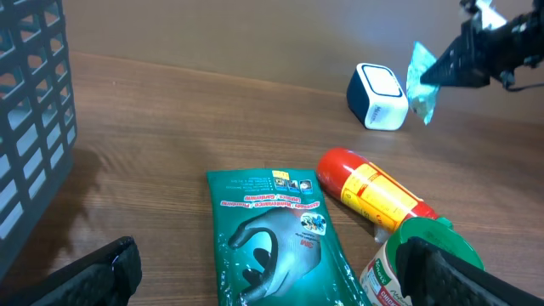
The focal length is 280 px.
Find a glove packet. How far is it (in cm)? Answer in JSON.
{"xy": [282, 267], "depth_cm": 24.5}
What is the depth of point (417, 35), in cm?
58.2
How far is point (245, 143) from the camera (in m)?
0.416
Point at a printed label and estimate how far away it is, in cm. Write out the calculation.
Pixel: (380, 200)
Opposite edges: (364, 215), (391, 179)
Apparent size = sqrt((391 - 364)**2 + (215 - 179)**2) = 45 px
Real size ~ 5.1 cm
Depth = focal length * real size / apparent size = 280 * 5.1 / 45 = 31.7 cm
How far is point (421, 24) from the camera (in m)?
0.568
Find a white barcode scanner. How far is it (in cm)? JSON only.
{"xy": [376, 98], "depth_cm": 50.6}
